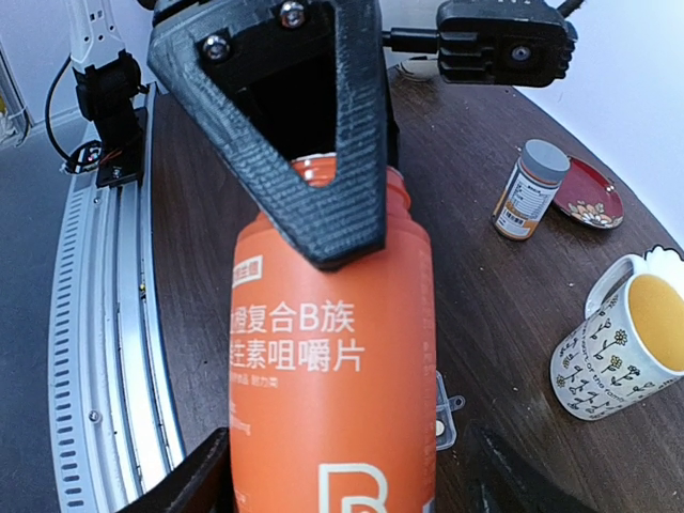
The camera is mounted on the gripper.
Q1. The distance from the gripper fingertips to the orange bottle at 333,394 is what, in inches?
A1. approx 1.5 in

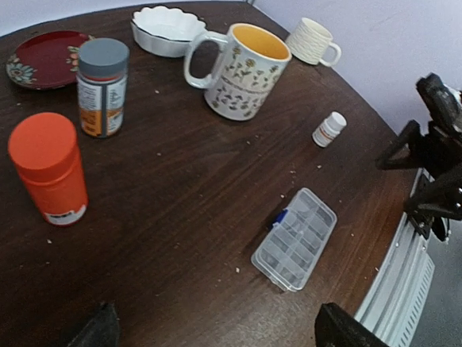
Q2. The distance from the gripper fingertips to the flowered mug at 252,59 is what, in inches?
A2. approx 11.2 in

